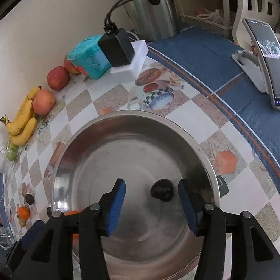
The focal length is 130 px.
the pan at (x=82, y=138) depth value (centimeters): 18.8
more remote of the spot at pixel (x=50, y=103) and the spot at pixel (x=105, y=125): spot at pixel (x=50, y=103)
the spot at pixel (x=187, y=72) or the spot at pixel (x=211, y=176) in front: spot at pixel (x=211, y=176)
more distant of the spot at pixel (x=48, y=157) / the spot at pixel (x=81, y=151): spot at pixel (x=48, y=157)
camera range to the spot at pixel (x=132, y=75) (centimeters): 22.5
